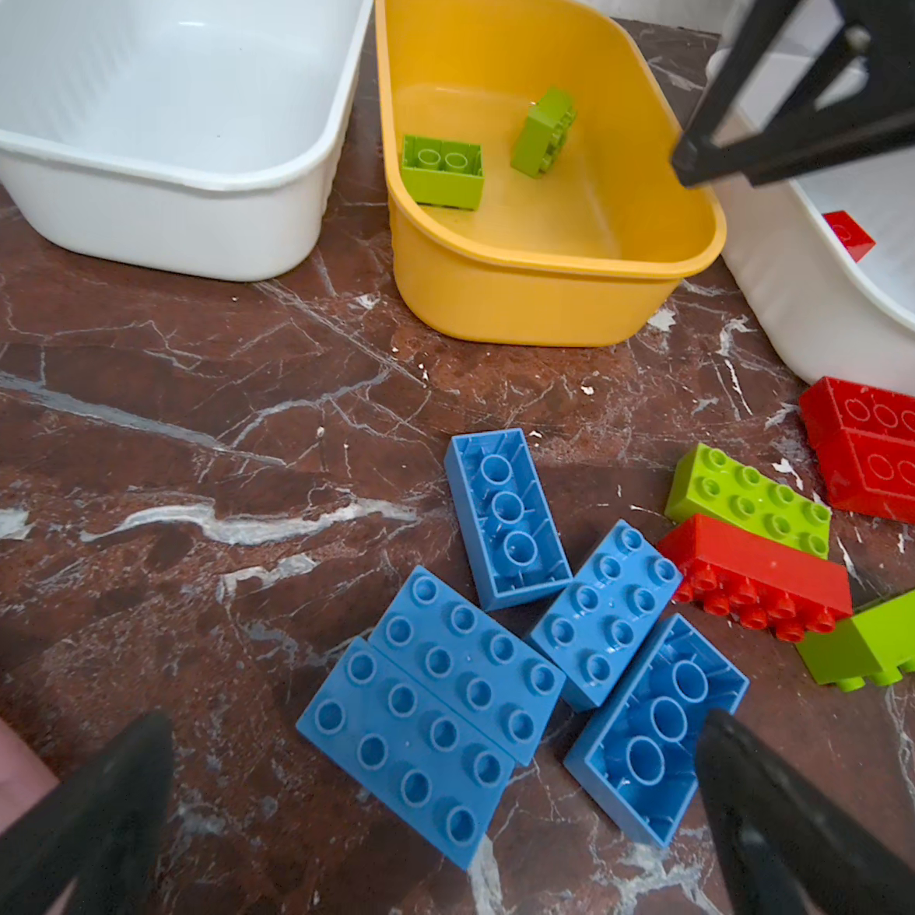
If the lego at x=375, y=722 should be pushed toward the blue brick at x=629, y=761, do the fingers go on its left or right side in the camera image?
left
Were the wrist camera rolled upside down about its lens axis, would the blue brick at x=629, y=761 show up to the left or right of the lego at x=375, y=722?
left
